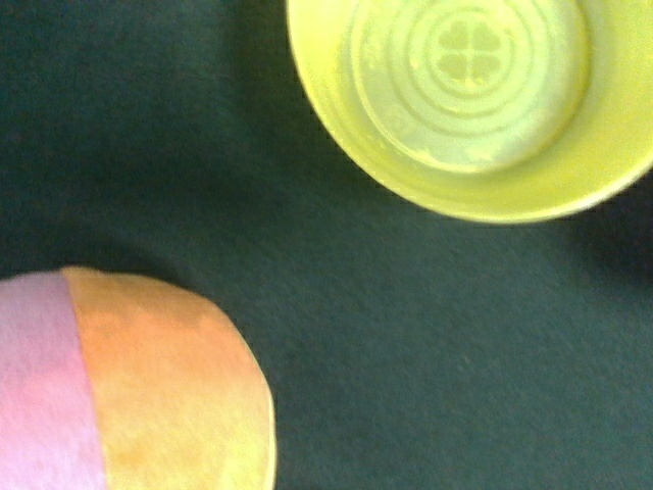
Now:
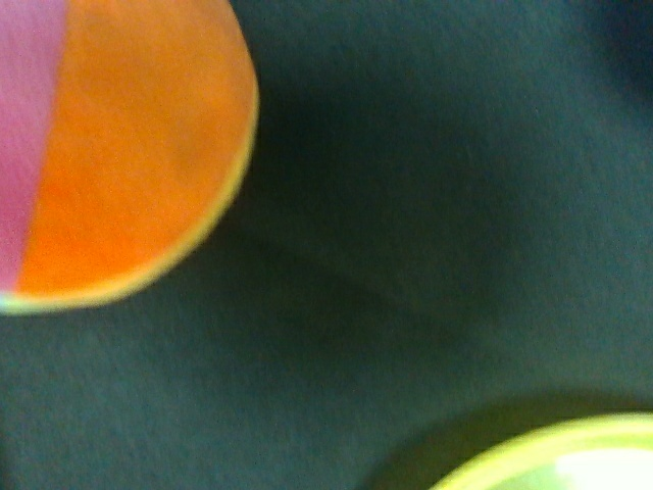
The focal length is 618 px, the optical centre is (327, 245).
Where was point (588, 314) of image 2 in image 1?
out of view
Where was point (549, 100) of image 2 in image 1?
[540, 312]
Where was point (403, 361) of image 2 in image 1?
out of view
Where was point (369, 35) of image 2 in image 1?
[364, 282]
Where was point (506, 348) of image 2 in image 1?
out of view
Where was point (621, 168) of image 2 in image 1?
[619, 363]
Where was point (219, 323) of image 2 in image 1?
out of view
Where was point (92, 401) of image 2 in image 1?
out of view
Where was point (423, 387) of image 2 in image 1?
out of view
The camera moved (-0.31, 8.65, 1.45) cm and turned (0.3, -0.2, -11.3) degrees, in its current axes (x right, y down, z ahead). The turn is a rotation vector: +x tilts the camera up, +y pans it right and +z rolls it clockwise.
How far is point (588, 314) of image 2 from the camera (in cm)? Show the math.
Match in image 1: out of view, so can't triangulate
Depth by eye: about 20.4 cm
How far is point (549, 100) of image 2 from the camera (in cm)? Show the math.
Match in image 1: (540, 312)
Lens distortion: small
Without the rotation = (540, 312) rotated by (-0.3, 0.2, 11.3) degrees = (525, 356)
Shift in y = 356 - 100 = 256 px
Pixels from centre = 356 - 245 = 111 px
Depth = (focal length * move down - pixels from centre * move ahead) / shift = (618 * 8.65 - 111 * 1.45) / 256 = (5345.7 - 160.95) / 256 = 5184.75 / 256 = 20.3 cm
